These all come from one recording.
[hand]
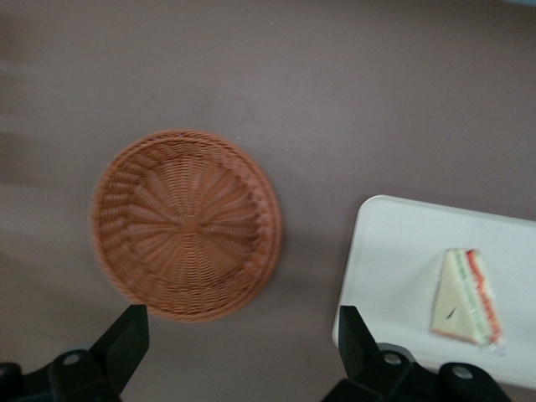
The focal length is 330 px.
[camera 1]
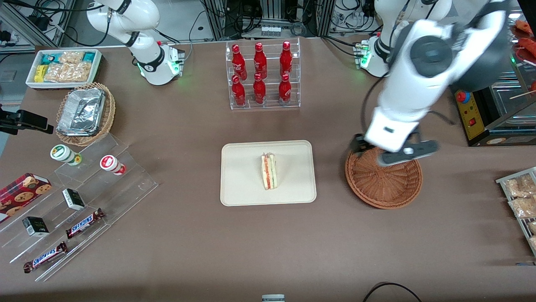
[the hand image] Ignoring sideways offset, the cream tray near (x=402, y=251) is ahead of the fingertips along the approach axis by thirty-five centimetres.
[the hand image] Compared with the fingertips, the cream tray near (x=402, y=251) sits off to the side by twenty-three centimetres right.
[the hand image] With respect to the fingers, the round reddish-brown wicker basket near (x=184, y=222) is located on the left.
